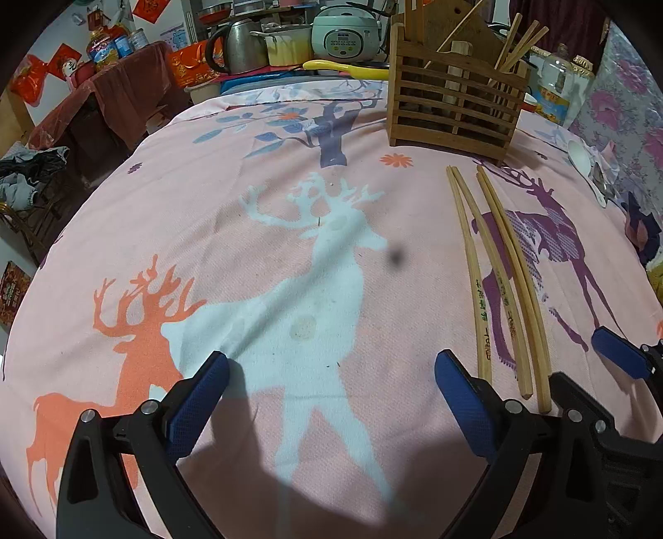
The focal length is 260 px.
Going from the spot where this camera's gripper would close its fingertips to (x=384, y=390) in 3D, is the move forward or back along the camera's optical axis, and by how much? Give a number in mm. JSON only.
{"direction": "back", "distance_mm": 26}

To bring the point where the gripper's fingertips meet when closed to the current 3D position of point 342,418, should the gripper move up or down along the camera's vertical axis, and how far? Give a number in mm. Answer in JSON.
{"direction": "down", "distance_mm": 23}

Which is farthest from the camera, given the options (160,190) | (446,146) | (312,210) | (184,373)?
(446,146)

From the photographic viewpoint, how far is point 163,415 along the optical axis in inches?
2.39

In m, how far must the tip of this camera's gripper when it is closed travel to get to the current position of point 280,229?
0.081

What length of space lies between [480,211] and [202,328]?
21.0cm

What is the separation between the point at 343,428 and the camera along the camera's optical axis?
0.311ft

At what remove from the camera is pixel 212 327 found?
4.70 inches

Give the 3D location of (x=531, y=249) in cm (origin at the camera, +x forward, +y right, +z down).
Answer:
(15.2, 15.4, -2.6)

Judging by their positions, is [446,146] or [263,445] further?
[446,146]

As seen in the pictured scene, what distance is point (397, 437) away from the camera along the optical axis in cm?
9.2

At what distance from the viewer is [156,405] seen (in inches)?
2.47

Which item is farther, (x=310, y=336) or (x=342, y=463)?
(x=310, y=336)

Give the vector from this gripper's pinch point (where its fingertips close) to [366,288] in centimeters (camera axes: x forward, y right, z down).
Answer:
(0.3, 1.8, -3.2)

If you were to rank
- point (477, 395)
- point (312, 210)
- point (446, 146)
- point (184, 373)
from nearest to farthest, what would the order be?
point (477, 395) → point (184, 373) → point (312, 210) → point (446, 146)

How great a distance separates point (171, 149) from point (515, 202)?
1.333 ft

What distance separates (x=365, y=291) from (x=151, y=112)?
6.337 ft

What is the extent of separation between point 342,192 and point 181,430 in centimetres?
17.2

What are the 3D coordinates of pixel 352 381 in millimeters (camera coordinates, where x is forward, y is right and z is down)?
(107, 9, 44)

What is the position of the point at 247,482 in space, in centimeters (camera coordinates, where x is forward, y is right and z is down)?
(7.8, -3.6, 8.4)

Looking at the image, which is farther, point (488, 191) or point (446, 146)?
point (446, 146)

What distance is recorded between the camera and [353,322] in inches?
4.84

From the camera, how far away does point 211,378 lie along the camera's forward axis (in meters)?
0.090

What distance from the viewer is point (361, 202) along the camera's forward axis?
6.79 inches

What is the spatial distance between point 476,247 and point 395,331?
8.7 cm

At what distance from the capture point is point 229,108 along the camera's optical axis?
1.112ft

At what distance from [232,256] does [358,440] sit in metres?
0.121
